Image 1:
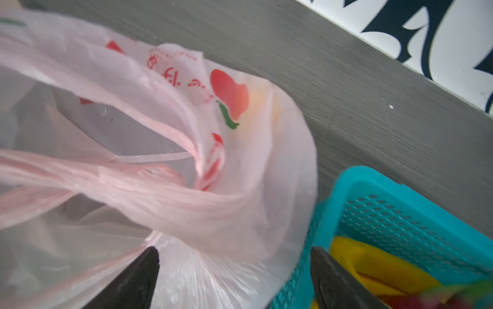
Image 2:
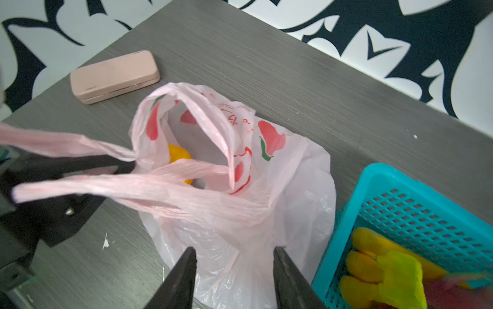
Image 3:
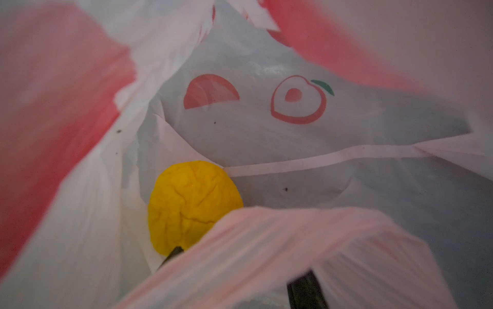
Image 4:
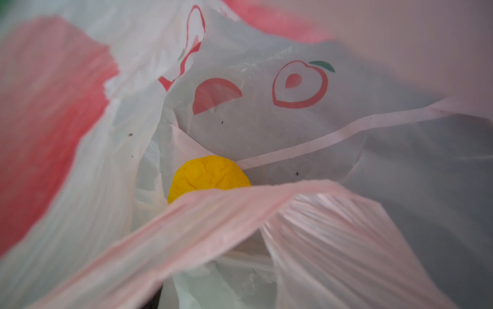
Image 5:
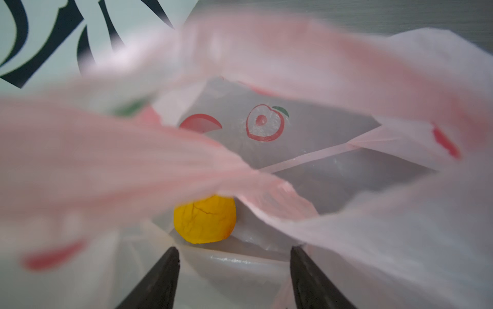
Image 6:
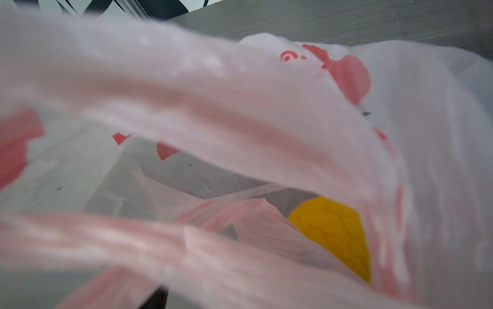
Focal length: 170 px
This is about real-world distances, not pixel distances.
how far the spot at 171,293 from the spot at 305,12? 38.4cm
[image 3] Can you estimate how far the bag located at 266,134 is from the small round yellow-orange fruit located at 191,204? 9.3cm
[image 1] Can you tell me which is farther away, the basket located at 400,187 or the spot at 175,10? The spot at 175,10
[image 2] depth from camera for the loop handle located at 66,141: 15.0cm
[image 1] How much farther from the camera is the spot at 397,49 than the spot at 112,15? 9.9cm
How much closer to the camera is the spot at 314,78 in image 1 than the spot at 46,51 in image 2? 7.1cm
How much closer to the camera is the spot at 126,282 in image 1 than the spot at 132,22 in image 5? 33.6cm
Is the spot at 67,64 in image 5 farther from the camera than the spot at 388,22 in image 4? Yes
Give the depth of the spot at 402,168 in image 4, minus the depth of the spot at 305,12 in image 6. -16.2cm
